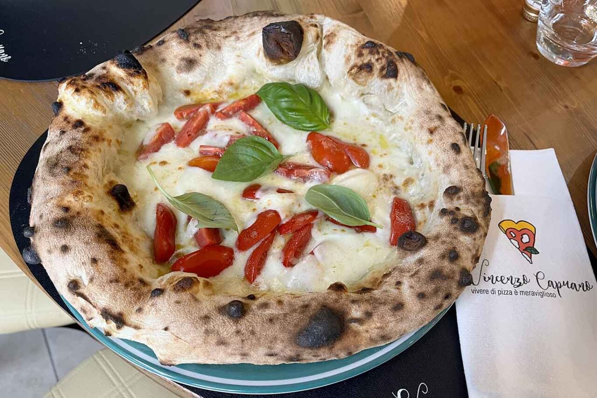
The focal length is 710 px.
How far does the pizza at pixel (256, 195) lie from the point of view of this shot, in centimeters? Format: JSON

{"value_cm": 53.5}

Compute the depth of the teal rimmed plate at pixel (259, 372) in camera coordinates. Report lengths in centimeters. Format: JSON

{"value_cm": 46.2}

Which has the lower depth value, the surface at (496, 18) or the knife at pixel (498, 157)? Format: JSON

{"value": "knife at pixel (498, 157)"}

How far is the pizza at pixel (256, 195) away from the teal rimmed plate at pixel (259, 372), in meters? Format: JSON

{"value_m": 0.137}

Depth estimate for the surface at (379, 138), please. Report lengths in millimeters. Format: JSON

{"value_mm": 573}

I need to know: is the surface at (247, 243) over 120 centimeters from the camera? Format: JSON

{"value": false}

